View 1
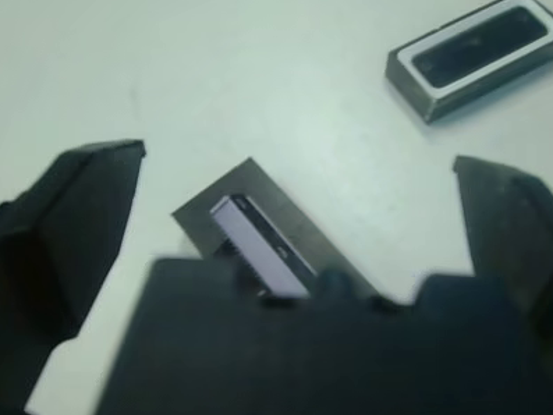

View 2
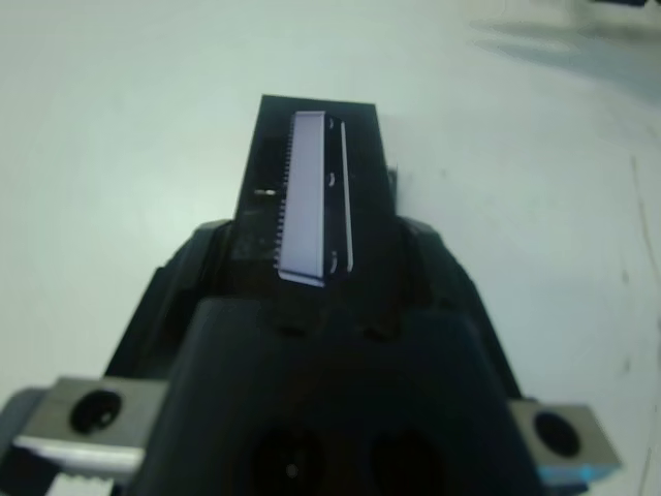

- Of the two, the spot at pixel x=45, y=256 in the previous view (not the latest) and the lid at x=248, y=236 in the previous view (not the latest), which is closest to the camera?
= spot at pixel x=45, y=256 in the previous view (not the latest)
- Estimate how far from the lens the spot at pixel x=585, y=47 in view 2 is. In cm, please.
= 19.8
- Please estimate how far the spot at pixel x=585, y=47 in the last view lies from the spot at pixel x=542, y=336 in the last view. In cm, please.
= 19.6
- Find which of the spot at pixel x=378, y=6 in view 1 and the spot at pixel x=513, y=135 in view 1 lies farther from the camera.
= spot at pixel x=378, y=6 in view 1
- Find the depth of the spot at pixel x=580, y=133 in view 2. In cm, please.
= 18.8
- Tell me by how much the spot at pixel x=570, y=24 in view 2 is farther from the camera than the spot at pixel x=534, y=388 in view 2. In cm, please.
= 3.9
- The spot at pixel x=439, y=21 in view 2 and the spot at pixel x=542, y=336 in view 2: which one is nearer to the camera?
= spot at pixel x=542, y=336 in view 2
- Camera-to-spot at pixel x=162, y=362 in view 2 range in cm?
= 6.2
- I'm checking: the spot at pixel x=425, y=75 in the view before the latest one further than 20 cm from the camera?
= Yes
